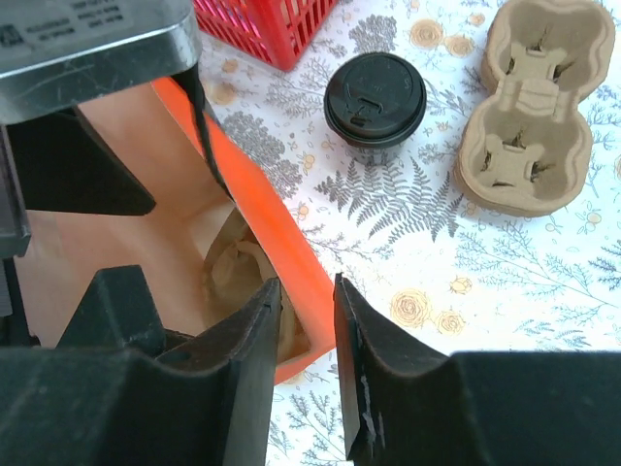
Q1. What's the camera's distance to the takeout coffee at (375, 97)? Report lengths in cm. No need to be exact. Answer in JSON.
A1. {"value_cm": 33}

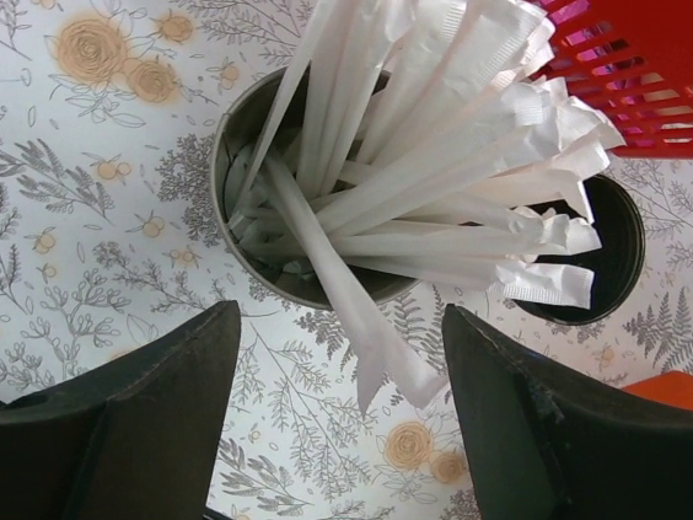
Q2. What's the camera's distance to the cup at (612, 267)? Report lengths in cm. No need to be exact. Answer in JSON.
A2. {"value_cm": 30}

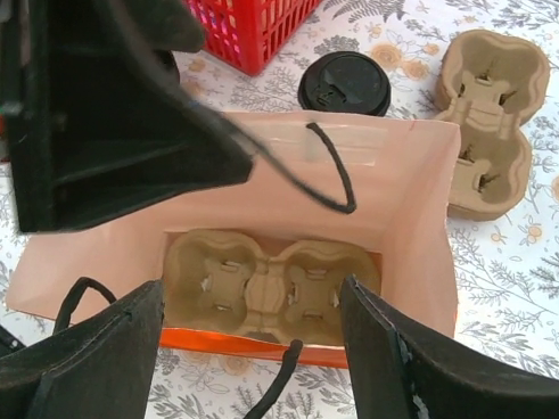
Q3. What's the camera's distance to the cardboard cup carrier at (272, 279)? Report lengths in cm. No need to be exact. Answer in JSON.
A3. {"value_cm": 41}

